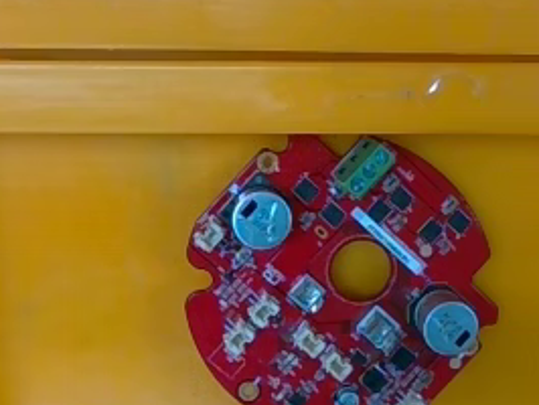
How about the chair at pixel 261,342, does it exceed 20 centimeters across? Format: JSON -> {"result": null}
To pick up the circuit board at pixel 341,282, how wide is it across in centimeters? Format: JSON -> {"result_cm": 9.1}
